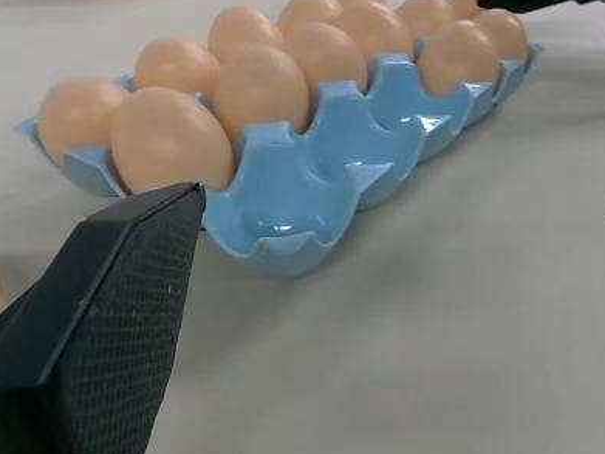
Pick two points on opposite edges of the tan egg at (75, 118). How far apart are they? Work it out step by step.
Real size ≈ 3.4 cm
Endpoints: (56, 161), (93, 78)
Size in pixels = sqrt((93 - 56)^2 + (161 - 78)^2) = 91 px
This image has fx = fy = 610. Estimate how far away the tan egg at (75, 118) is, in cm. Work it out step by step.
Depth = focal length * real size / size in pixels = 610 * 3.4 / 91 = 22.8 cm
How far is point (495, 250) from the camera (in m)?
0.221
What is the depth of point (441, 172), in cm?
27.2
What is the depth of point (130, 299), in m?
0.073
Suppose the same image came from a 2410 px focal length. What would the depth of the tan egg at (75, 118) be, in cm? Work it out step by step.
Depth = focal length * real size / size in pixels = 2410 * 3.4 / 91 = 90.0 cm
